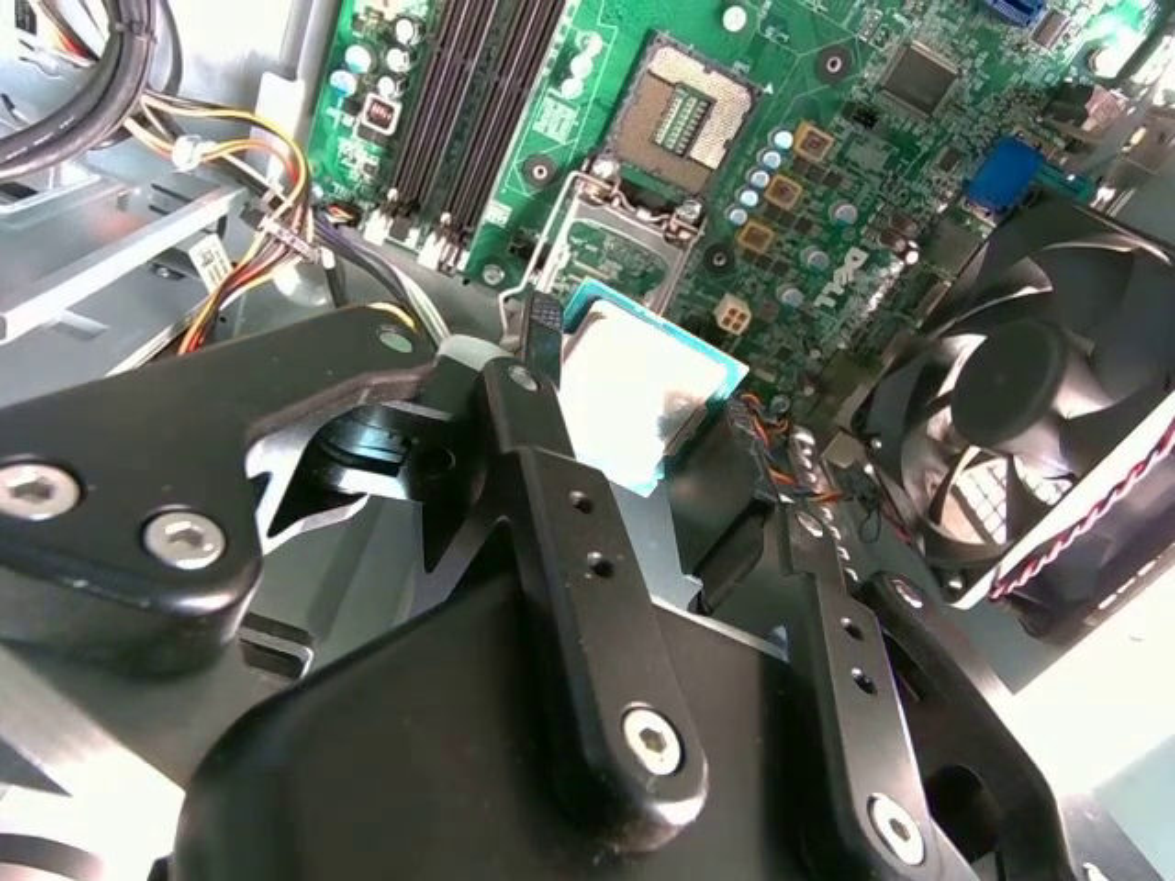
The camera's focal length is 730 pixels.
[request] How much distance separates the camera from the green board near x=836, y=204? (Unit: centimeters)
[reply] 26.2 cm
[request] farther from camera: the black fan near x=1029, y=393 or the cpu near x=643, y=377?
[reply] The black fan
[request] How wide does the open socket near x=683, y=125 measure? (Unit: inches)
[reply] 1.6 in
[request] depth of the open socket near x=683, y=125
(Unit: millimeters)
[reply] 252 mm
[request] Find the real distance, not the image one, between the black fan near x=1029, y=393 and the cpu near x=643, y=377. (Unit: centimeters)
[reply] 11.0 cm
